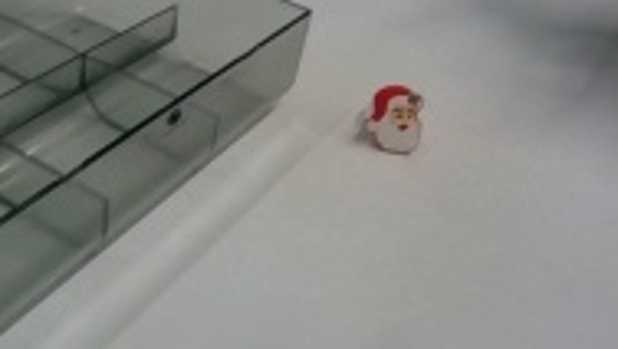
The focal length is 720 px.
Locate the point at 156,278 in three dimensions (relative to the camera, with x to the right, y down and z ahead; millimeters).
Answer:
(-48, 32, 216)

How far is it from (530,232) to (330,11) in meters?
0.173

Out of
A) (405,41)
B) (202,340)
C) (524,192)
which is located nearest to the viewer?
(202,340)

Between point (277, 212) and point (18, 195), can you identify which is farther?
point (277, 212)

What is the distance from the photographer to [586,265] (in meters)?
0.267

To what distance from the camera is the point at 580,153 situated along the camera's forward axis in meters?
0.327

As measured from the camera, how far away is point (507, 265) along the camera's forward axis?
0.258 m

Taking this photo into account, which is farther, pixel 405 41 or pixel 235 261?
pixel 405 41

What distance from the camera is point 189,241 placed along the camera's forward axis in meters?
0.232

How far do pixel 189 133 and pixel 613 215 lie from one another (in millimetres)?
171

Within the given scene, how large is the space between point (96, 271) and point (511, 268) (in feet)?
0.464

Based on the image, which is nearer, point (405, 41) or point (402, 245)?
point (402, 245)

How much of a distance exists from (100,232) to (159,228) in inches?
1.08

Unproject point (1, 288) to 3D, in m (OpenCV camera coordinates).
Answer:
(-0.079, 0.029, 0.174)

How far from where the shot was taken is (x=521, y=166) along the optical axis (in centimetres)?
31.0

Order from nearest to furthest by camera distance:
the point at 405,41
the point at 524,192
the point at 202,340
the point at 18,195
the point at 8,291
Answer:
1. the point at 8,291
2. the point at 202,340
3. the point at 18,195
4. the point at 524,192
5. the point at 405,41

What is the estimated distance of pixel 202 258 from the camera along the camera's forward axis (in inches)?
8.96

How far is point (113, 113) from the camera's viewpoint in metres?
0.276

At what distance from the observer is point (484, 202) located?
0.284 metres

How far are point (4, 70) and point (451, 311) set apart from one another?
198 millimetres

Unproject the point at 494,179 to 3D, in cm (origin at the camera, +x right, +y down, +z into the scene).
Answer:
(7.3, 0.3, 29.7)

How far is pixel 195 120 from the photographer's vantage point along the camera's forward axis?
0.232 m

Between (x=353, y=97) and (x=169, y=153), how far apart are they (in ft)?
0.396
